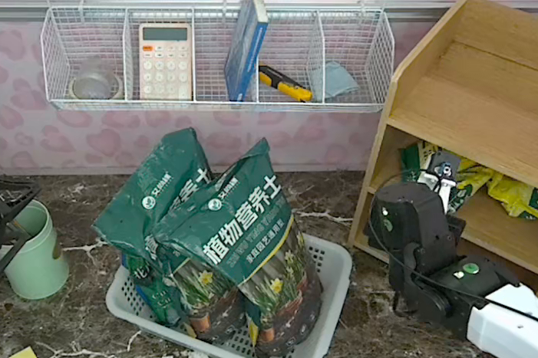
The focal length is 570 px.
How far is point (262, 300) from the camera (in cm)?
83.7
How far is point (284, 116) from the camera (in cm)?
117.9
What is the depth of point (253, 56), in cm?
88.8
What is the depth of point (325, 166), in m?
1.250
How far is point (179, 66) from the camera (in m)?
0.965
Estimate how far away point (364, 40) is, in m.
0.993
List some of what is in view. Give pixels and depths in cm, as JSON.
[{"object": "blue book", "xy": [246, 36], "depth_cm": 89.0}, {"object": "pink calculator in basket", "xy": [166, 70], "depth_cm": 96.5}, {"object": "yellow utility knife", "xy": [292, 87], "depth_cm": 98.2}, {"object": "clear glass bowl", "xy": [86, 86], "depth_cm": 98.4}, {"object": "white plastic basket", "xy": [332, 260], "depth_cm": 98.3}]
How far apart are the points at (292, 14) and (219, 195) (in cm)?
35.5
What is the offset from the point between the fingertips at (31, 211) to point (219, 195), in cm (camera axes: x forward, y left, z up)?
7.4, -25.1, 2.5
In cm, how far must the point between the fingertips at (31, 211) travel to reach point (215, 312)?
31.2
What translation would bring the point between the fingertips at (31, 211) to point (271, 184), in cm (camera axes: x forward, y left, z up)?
12.0, -33.0, 4.4
